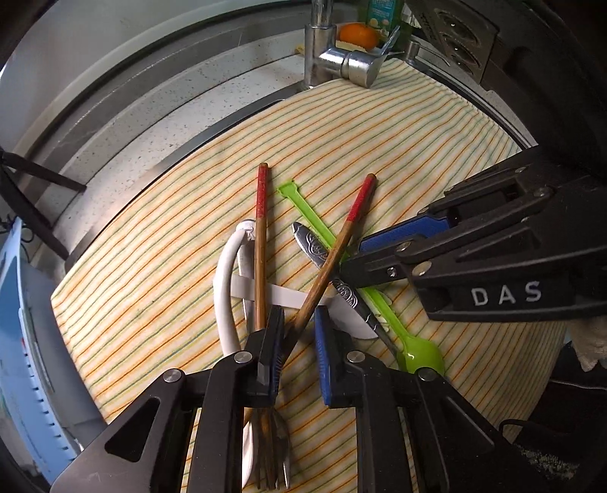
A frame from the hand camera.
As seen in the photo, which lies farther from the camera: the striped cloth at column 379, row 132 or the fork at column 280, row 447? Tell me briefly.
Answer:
Looks like the striped cloth.
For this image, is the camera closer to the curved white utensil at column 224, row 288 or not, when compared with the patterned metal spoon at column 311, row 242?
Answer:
yes
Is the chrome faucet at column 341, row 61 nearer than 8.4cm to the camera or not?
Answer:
no
